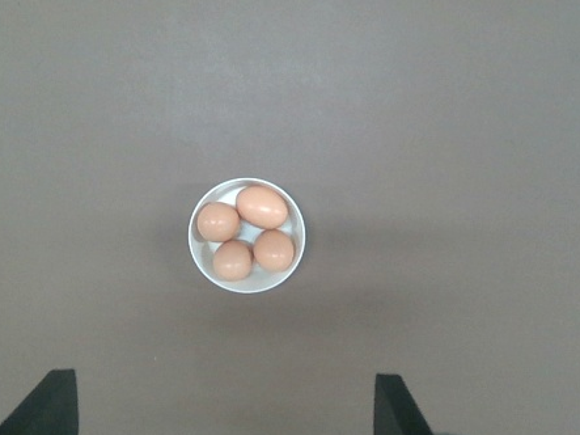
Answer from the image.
I need the width of the brown egg @ (274,245).
Options: 1.0 in | 0.7 in | 2.5 in | 1.6 in
1.6 in
How far into the scene is the brown egg @ (274,245), counting from the camera?
Options: 20.5 in | 31.6 in
20.5 in
